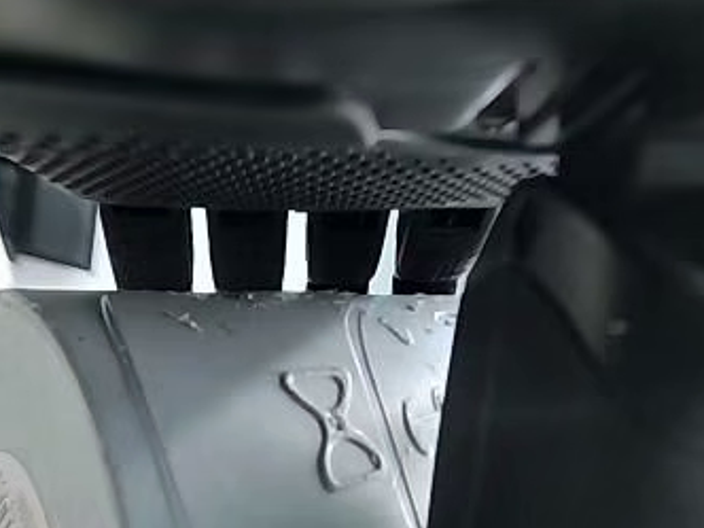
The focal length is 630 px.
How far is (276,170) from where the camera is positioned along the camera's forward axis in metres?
0.075

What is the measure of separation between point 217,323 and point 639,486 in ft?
0.164

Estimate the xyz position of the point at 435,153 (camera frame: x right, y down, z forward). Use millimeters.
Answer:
(8, -10, 65)

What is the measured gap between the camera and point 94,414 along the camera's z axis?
62 millimetres

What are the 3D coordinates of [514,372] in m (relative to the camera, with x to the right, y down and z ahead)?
(0.015, 0.010, 0.057)

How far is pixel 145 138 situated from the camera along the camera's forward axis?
0.211 feet

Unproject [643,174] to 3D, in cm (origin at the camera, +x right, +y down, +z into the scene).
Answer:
(2.2, -0.6, 5.3)

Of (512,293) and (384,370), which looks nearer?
(512,293)

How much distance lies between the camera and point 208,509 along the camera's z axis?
6.2 cm

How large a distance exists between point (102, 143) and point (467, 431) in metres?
0.046

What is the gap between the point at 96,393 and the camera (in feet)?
0.207

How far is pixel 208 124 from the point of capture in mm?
58

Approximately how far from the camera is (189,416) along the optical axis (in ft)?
0.219

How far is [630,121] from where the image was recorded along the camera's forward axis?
0.054 m

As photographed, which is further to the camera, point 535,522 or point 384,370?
point 384,370

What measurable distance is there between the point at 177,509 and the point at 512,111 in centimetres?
4.8

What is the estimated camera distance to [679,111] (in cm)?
5.3

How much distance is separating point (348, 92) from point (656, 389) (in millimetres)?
33
